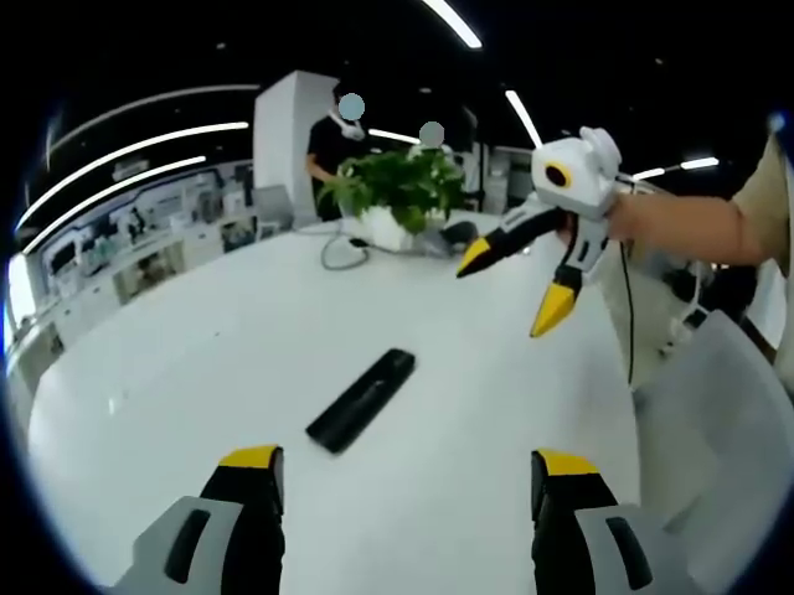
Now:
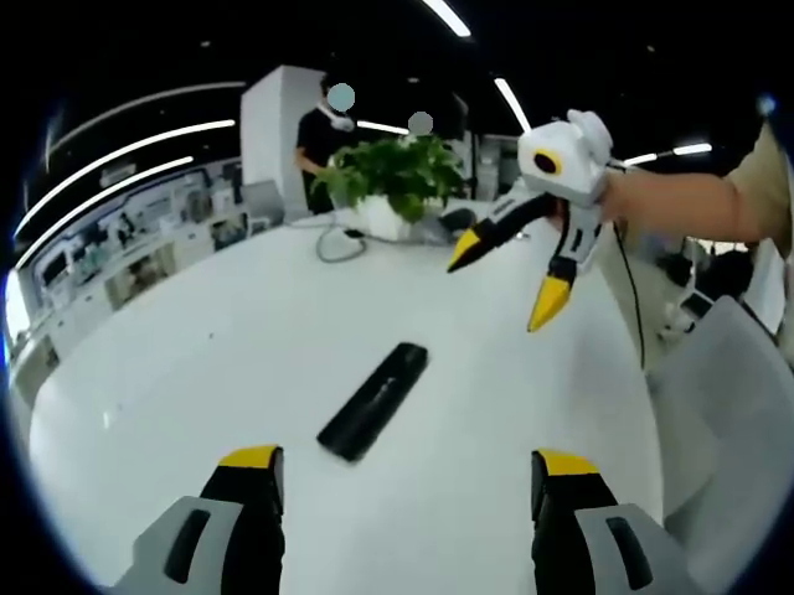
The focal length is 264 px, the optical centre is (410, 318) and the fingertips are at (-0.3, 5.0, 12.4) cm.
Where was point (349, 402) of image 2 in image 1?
[338, 399]
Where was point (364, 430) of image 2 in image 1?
[351, 425]
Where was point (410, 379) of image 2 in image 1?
[397, 383]
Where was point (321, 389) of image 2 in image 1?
[315, 388]
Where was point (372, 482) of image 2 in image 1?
[367, 481]
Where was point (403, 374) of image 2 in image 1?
[391, 378]
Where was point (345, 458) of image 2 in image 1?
[330, 449]
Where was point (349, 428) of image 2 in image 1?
[337, 423]
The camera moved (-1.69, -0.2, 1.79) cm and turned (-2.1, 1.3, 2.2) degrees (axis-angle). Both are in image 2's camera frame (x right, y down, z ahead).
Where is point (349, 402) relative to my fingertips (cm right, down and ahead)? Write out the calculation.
In image 1: (338, 399)
Lens distortion: small
Corrected for the turn = (338, 399) rotated by (2.1, -1.3, -2.2) degrees = (335, 392)
Shift in x = 335 - 349 = -14 px
Pixels from centre = 335 - 410 = -75 px
Depth = (focal length · move right - pixels from centre · move ahead) / shift = (264 · (-1.69) - (-75) · 1.79) / (-14) = (-446.16 - (-134.25)) / (-14) = -311.91 / (-14) = 22.3 cm
Right of the camera ≈ -5.5 cm
Down from the camera ≈ 7.5 cm
From the fingertips = (right, down, depth) - fingertips = (-5.5, 7.5, 22.3) - (-0.3, 5.0, 12.4) = (-5.2, 2.5, 9.9) cm
Between the fingers? no
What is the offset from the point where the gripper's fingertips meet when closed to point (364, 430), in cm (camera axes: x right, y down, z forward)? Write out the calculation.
In image 1: (351, 425)
Lens distortion: too large to triangulate
Estimated depth ≈ 20.4 cm
Right of the camera ≈ -3.8 cm
Down from the camera ≈ 9.3 cm
From the fingertips = (right, down, depth) - fingertips = (-3.8, 9.3, 20.4) - (-0.3, 5.0, 12.4) = (-3.5, 4.3, 8.0) cm
Between the fingers? no
